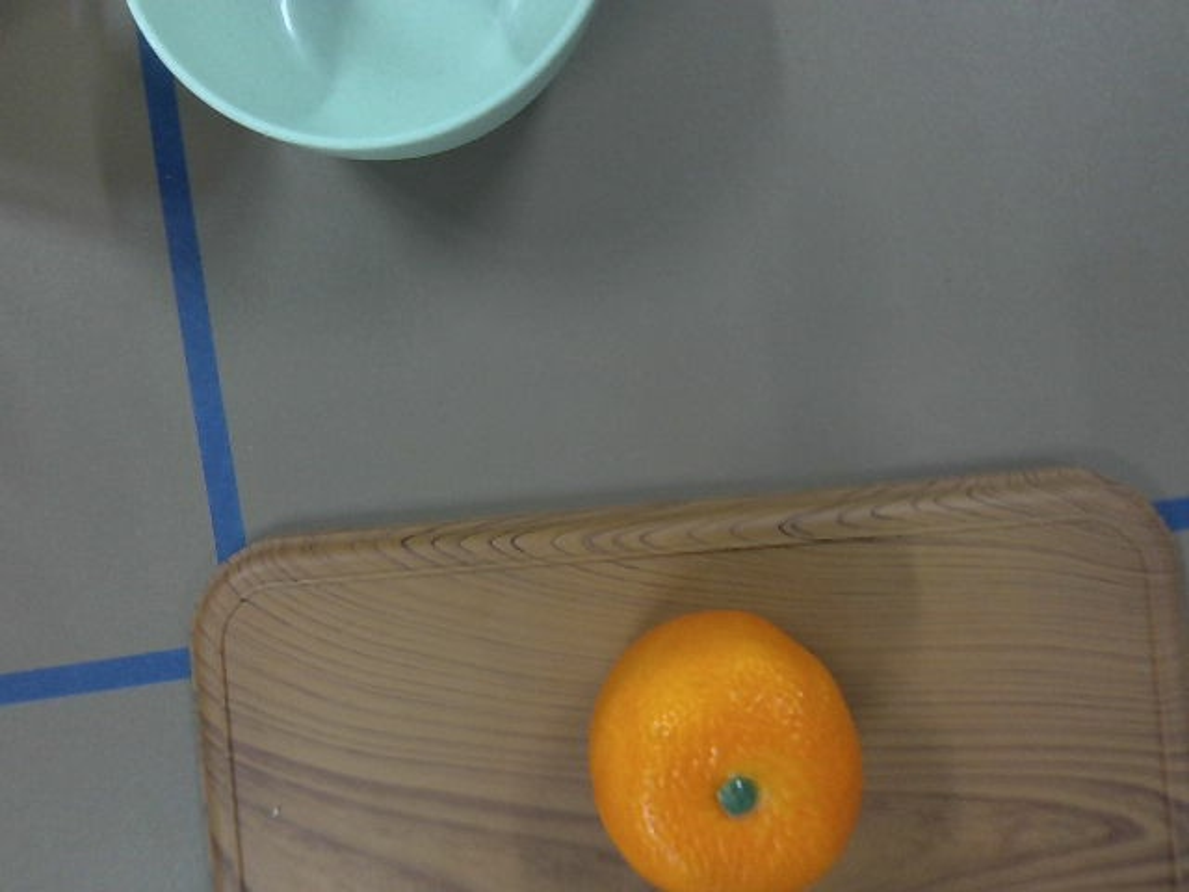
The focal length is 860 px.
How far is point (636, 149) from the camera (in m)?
0.275
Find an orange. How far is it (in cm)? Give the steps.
Location: (725, 738)
Endpoints: (589, 751), (859, 751)
Apparent span = 859 - 589 = 270 px
Real span ~ 6.8 cm
Depth = focal length * real span / apparent span = 860 * 6.8 / 270 = 21.7 cm
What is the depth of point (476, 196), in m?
0.277
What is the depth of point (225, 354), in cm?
28.2
